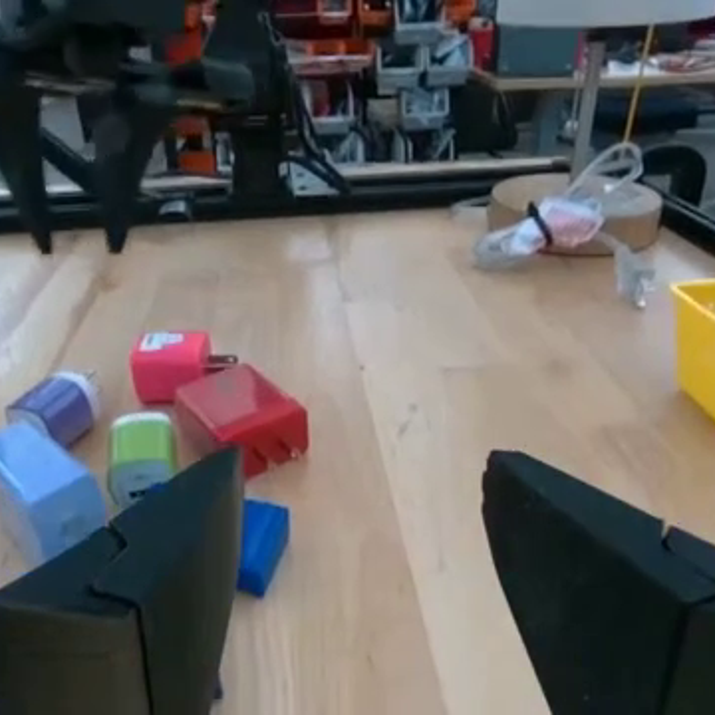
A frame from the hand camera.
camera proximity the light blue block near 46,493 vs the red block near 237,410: the light blue block
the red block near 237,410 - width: 0.052 m
